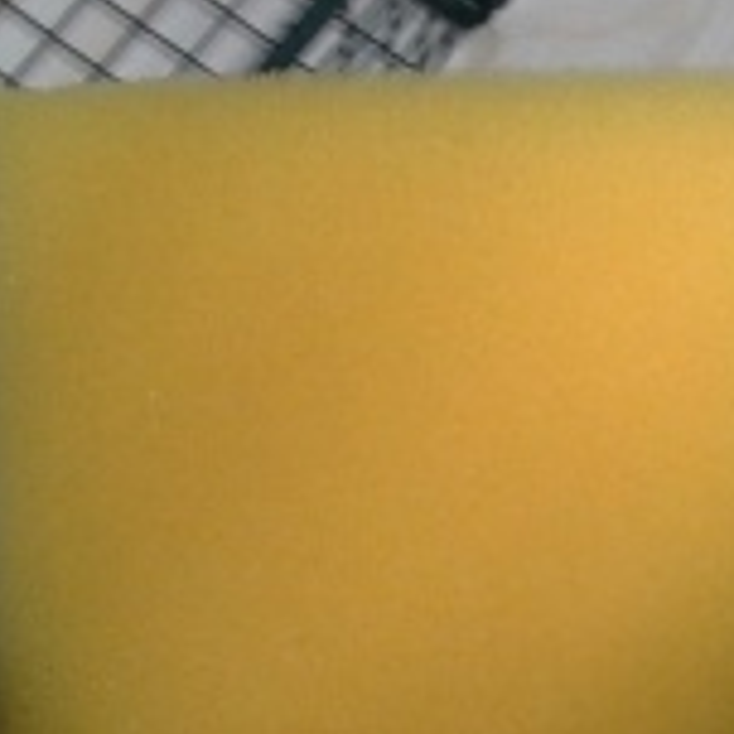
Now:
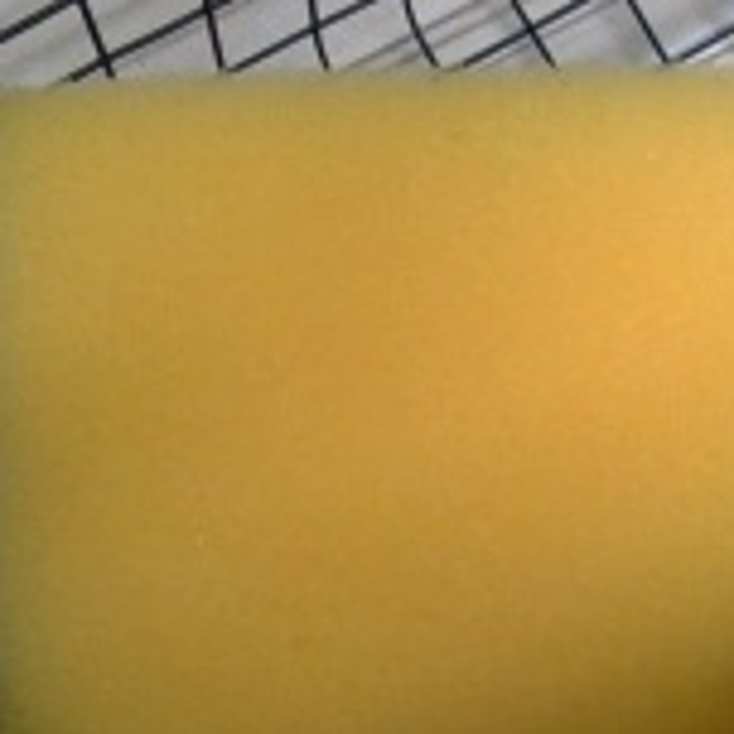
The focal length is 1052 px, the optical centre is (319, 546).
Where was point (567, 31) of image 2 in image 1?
out of view
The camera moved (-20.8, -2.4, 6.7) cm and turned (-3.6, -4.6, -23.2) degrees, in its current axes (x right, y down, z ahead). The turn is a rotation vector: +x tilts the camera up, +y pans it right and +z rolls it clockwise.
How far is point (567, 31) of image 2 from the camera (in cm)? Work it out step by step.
Match in image 1: out of view, so can't triangulate
Depth ≈ 13.9 cm
